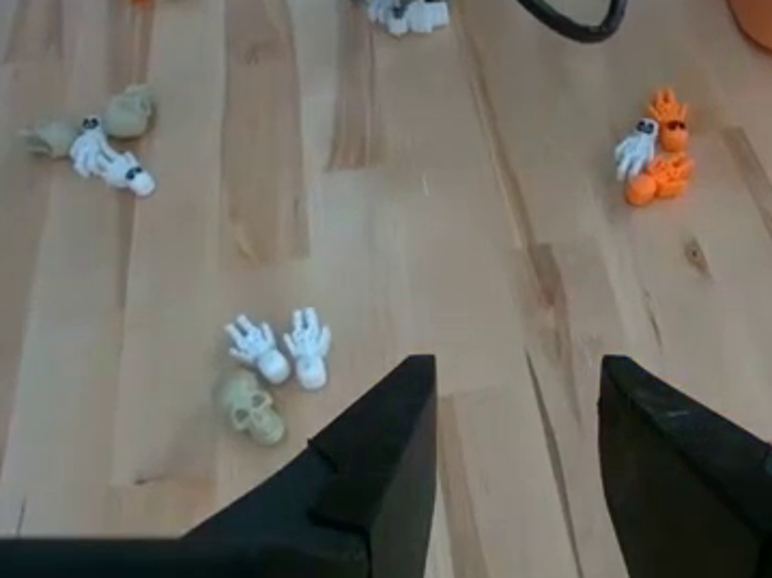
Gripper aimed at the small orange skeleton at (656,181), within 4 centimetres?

no

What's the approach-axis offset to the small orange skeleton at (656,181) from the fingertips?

about 0.221 metres

